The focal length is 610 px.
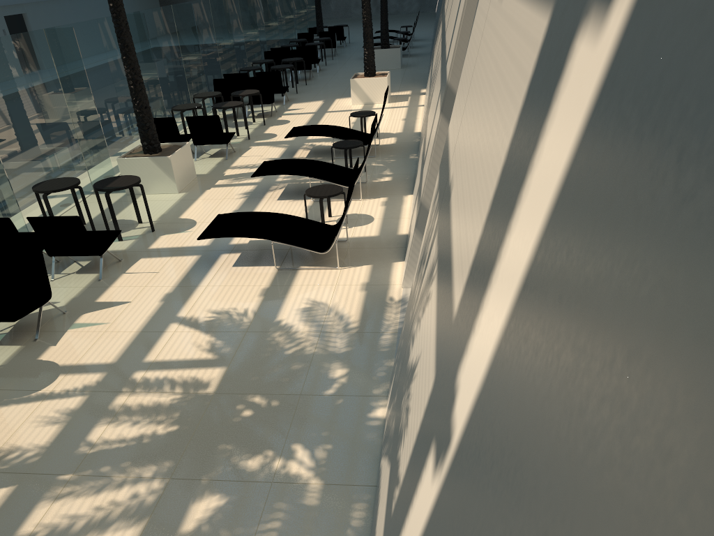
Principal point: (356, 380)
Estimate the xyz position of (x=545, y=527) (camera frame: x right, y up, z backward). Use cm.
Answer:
(25, -19, -79)

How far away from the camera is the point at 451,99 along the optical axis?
5.99 metres

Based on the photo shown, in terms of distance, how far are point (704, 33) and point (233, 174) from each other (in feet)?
39.3

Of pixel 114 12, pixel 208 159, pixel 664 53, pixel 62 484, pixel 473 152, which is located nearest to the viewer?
pixel 664 53

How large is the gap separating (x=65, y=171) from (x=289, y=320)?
20.8ft

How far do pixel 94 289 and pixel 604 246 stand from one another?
312 inches

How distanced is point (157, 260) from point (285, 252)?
1.78 m

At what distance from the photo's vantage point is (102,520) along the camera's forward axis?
4428mm

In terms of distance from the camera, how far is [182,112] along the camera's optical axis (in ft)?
44.3

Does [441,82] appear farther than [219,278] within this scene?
No

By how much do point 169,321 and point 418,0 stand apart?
1694 inches

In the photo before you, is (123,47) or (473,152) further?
(123,47)

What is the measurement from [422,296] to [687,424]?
3.23 m

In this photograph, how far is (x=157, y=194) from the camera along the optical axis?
10965mm

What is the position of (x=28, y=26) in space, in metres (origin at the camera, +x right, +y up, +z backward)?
(-14.74, 15.87, -27.25)

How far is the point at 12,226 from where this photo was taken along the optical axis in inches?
303

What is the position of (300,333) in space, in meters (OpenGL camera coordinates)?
(-0.60, 0.50, -6.48)

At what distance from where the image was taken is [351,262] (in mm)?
7929

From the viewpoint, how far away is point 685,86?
0.63 metres

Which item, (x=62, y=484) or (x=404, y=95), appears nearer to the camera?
(x=62, y=484)

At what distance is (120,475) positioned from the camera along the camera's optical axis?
15.8ft

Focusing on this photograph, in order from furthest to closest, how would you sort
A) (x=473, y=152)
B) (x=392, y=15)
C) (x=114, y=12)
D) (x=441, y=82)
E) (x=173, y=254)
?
(x=392, y=15) → (x=114, y=12) → (x=173, y=254) → (x=441, y=82) → (x=473, y=152)

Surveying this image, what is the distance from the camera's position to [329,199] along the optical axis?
9.23 meters
